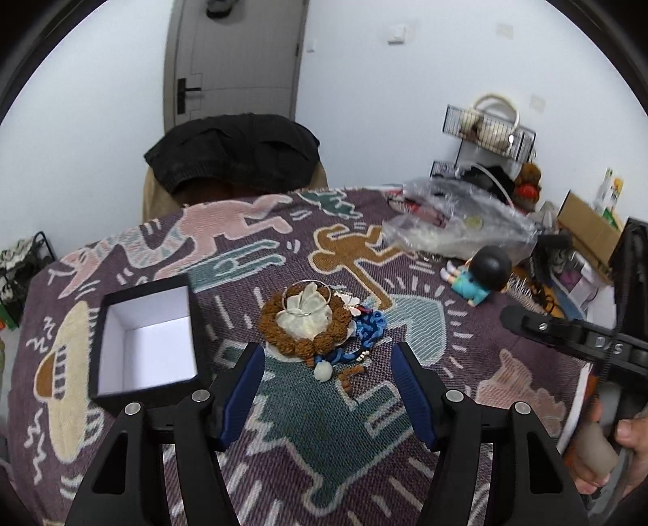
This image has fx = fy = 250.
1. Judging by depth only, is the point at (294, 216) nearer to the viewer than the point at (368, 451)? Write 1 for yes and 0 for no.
0
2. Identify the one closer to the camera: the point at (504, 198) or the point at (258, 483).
the point at (258, 483)
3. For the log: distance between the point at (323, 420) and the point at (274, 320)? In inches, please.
4.2 inches
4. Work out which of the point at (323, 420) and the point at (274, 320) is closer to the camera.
the point at (323, 420)
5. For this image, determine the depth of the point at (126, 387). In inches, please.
6.6 inches
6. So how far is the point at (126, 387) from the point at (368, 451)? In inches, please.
9.2 inches
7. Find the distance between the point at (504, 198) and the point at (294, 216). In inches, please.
20.6 inches
